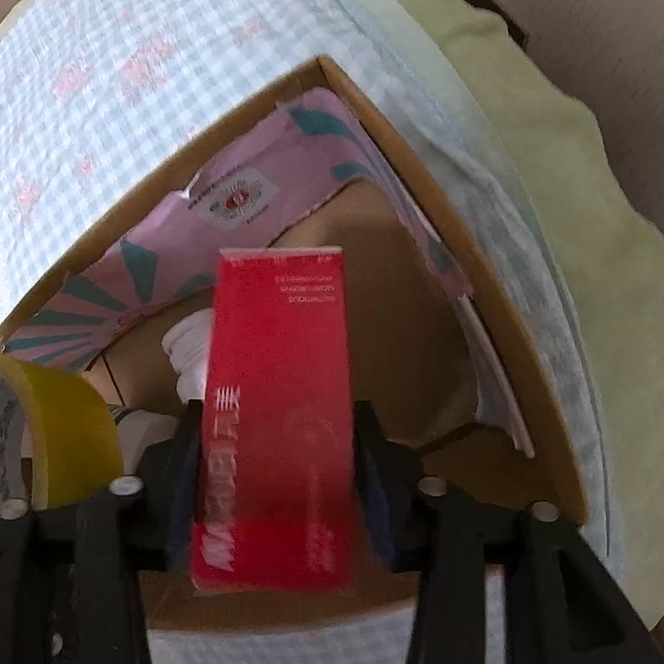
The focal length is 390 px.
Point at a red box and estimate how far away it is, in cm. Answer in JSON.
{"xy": [276, 494], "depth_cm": 9.2}
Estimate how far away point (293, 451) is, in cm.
9.6
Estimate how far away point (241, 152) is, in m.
0.125
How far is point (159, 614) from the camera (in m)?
0.138
